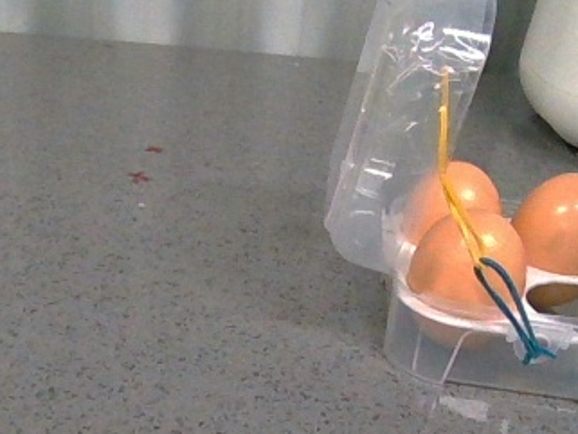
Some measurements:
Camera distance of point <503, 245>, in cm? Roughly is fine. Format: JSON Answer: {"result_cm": 27}
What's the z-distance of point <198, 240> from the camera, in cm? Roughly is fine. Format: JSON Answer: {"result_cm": 37}
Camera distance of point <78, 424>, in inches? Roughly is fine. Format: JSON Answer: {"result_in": 9}
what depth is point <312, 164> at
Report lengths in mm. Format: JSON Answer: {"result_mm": 478}
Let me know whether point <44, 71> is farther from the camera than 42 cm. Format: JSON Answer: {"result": true}
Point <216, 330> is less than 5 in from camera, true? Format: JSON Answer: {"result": false}
